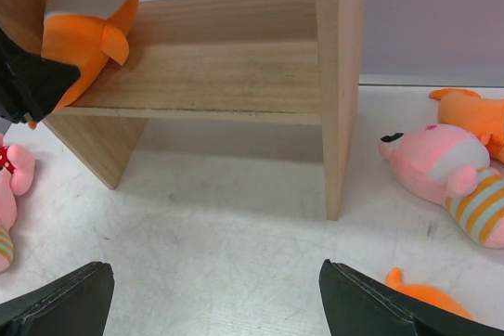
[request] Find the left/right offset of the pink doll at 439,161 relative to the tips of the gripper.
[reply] 0.263 metres to the right.
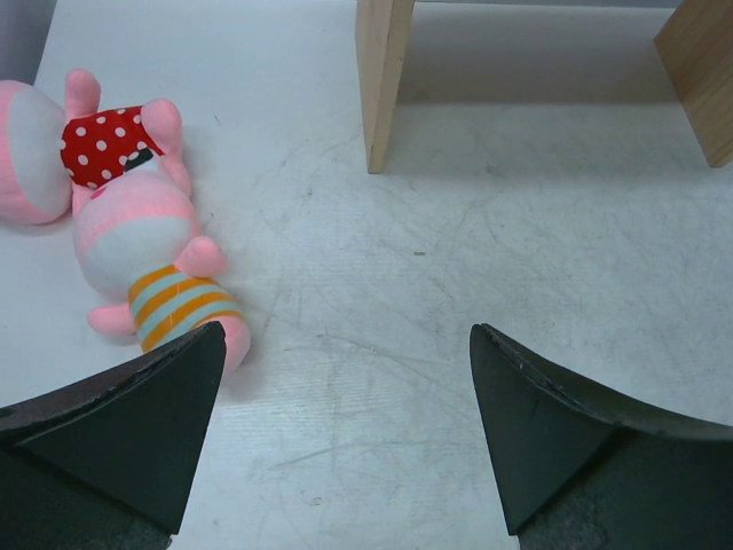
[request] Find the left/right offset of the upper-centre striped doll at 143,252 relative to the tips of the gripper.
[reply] 0.154 metres to the left.
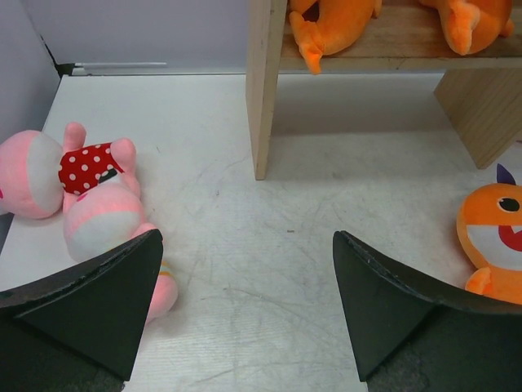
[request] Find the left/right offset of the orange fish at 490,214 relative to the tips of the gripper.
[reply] 0.291 metres to the right.
